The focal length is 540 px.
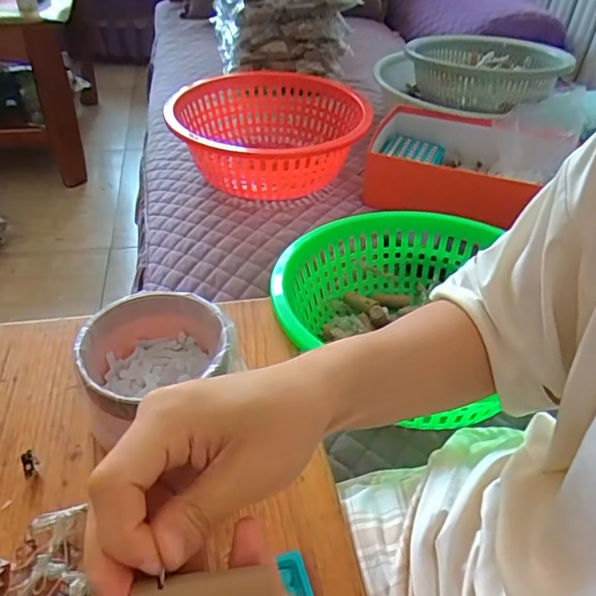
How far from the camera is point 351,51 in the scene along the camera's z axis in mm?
1137

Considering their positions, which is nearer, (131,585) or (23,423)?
(131,585)

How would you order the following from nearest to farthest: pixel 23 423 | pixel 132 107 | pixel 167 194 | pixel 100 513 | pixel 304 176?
pixel 100 513 < pixel 23 423 < pixel 304 176 < pixel 167 194 < pixel 132 107

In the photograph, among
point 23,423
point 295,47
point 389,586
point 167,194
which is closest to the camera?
point 389,586

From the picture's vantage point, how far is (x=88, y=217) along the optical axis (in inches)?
61.29

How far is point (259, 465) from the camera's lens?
0.682 feet

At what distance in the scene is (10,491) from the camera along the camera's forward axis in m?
0.403

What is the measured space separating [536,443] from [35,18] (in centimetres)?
151.2

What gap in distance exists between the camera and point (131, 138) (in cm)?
193.4

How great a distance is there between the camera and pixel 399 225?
0.709 m

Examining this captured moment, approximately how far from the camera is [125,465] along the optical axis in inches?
7.06

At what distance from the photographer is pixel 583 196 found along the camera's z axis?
10.71 inches

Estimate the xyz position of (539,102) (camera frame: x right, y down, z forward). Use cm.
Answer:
(37.1, -30.0, 82.4)

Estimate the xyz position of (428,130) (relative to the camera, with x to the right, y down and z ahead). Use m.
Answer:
(0.216, -0.278, 0.889)

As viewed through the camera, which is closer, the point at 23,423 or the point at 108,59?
the point at 23,423

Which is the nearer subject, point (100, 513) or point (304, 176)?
point (100, 513)

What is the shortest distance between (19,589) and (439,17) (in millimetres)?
1428

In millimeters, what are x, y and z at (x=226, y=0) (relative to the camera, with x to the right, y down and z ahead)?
(-141, -591, 1064)

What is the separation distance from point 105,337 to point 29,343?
0.119 m

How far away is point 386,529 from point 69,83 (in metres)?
1.684

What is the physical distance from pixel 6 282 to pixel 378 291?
104.1 cm

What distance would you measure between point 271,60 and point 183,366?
2.760ft

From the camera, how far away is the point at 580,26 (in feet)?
4.222
